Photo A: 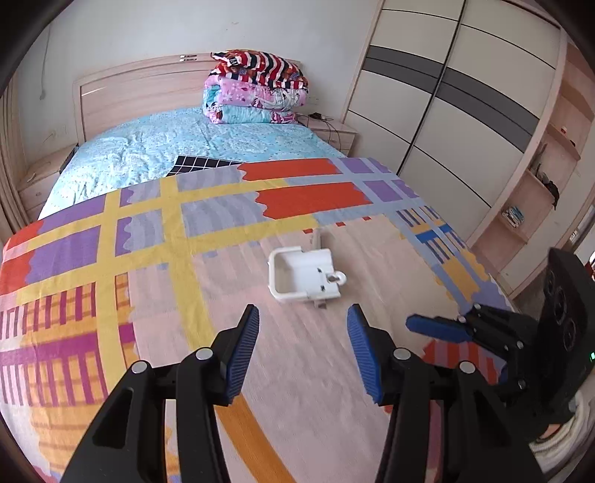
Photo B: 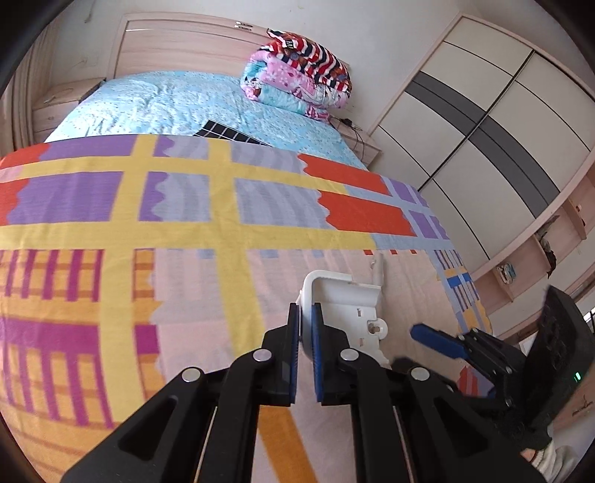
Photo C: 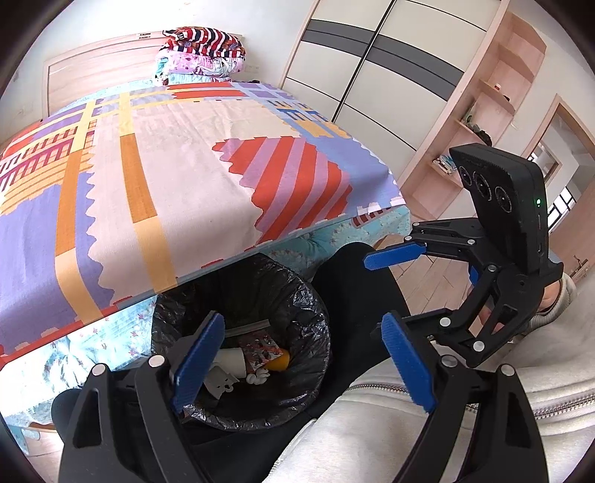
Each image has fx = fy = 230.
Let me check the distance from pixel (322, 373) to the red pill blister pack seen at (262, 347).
14 centimeters
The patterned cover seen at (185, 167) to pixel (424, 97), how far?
171 centimeters
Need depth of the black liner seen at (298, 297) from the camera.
34 centimeters
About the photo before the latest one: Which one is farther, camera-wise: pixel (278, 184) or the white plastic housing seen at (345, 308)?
pixel (278, 184)
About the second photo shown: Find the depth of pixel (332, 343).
9 centimeters
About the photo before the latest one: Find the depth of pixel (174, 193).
16 centimeters
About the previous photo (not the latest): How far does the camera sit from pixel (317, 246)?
21 centimeters
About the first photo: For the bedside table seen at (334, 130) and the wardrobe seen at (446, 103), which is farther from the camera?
the bedside table
